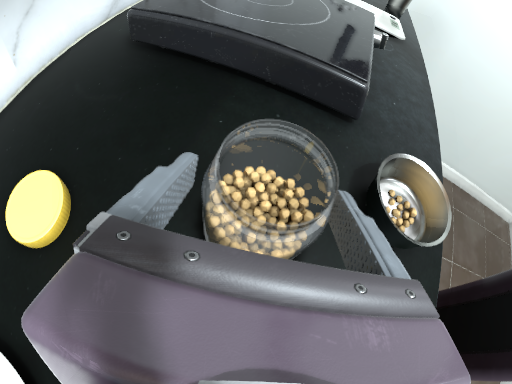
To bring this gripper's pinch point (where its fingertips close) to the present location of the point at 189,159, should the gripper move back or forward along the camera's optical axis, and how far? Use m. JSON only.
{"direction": "back", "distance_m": 0.021}

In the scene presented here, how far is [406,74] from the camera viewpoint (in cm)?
40.4

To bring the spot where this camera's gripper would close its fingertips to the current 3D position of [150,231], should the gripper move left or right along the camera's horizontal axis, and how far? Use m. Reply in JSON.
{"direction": "left", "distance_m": 0.038}

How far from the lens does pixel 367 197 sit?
242mm

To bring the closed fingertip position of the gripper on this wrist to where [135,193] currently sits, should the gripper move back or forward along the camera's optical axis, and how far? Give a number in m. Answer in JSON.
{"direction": "back", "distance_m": 0.077}

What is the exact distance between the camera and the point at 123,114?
0.253 meters

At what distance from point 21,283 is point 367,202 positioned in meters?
0.340

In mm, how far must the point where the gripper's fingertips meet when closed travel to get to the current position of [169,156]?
109

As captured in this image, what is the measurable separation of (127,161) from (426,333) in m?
0.255

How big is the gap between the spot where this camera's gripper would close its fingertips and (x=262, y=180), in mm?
11

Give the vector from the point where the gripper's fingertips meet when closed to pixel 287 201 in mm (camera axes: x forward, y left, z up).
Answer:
(18, -18, -11)

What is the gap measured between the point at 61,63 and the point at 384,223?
1.554 feet

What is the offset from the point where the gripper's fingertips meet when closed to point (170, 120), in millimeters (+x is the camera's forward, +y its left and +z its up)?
(73, 98, 72)

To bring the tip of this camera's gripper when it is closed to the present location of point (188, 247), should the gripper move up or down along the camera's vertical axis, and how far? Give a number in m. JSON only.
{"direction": "down", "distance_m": 0.019}

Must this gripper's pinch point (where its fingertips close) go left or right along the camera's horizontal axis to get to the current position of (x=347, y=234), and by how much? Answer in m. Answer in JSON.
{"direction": "right", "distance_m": 0.048}

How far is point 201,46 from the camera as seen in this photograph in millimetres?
282

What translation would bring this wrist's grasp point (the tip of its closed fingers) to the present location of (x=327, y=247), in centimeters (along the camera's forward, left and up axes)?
(3.7, -5.7, -5.3)

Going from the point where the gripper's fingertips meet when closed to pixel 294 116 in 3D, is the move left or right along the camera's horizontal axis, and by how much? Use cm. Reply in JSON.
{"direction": "right", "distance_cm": 3.8}

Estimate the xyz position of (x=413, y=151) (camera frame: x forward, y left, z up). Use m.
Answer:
(0.303, -0.212, 0.055)

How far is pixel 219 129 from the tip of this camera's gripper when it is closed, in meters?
0.108
